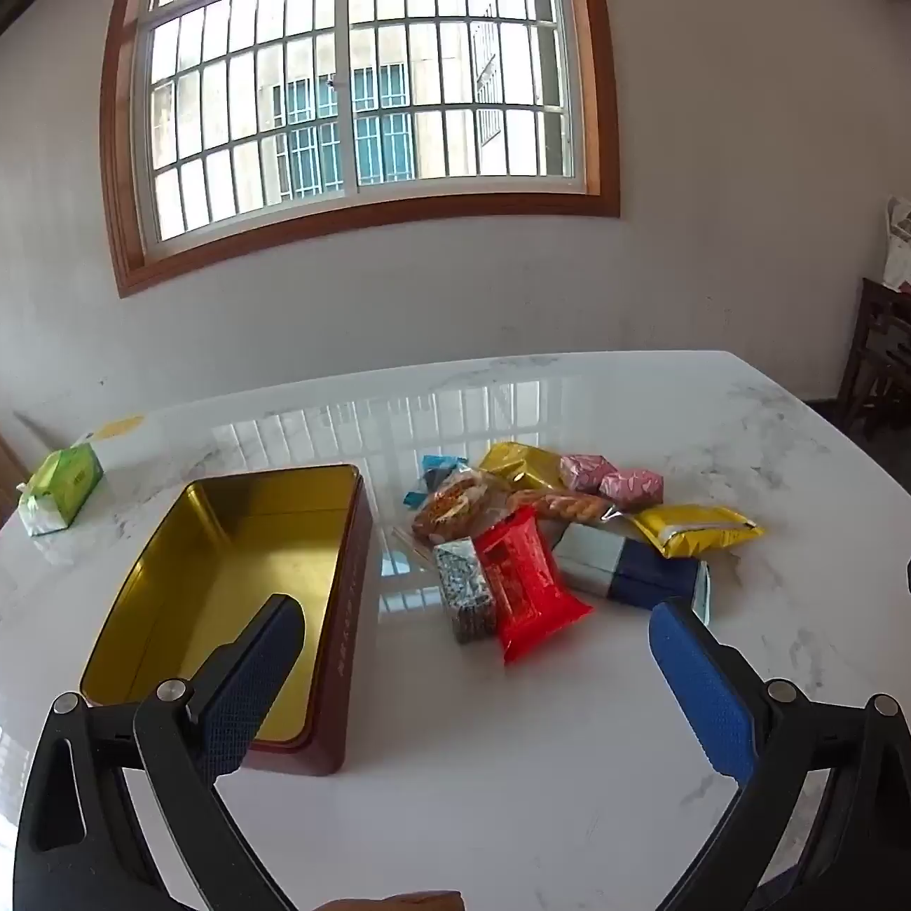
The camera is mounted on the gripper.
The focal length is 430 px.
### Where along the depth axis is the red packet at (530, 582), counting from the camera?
266 mm

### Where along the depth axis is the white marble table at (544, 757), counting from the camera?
193 mm

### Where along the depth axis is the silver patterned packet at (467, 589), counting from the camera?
252 mm

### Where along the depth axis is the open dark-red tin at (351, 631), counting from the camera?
254 mm

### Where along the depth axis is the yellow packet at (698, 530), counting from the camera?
280 mm

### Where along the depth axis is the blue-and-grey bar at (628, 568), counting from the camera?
278 mm

